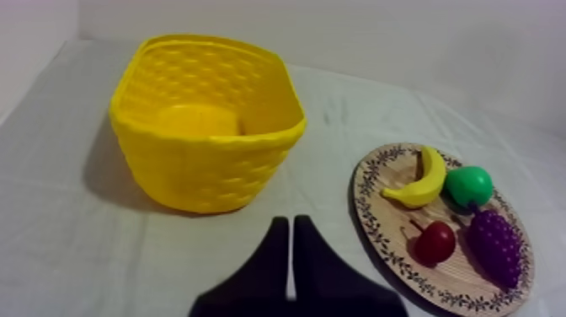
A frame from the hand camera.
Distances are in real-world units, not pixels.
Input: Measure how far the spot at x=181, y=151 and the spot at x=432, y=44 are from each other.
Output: approximately 66.1 centimeters
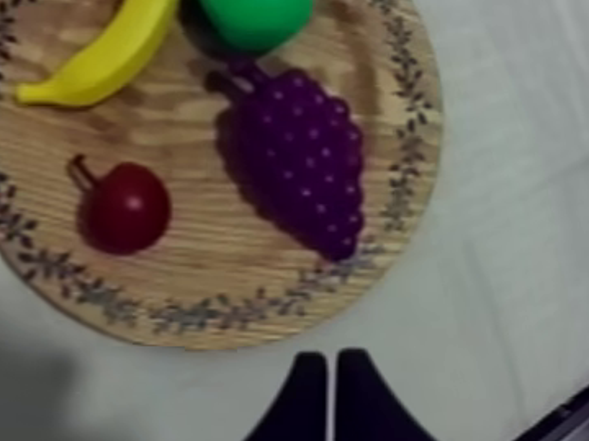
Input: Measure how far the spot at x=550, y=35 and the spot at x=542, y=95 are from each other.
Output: approximately 6.0 centimeters
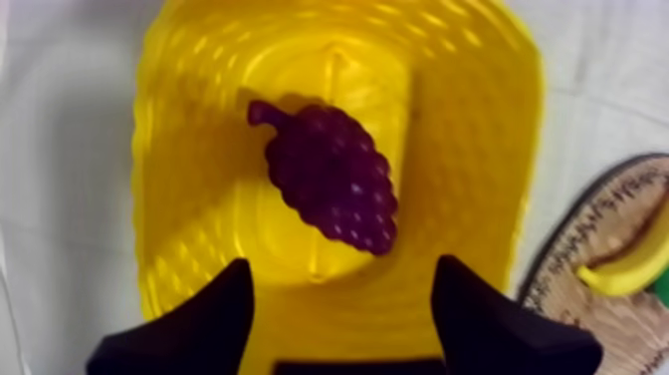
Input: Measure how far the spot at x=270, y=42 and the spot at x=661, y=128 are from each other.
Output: approximately 37.7 centimeters
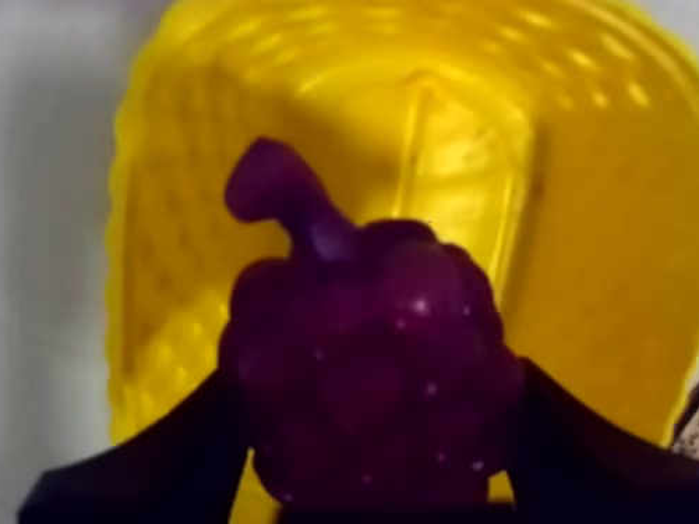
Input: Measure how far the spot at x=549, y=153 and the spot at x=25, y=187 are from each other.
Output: approximately 27.9 centimeters
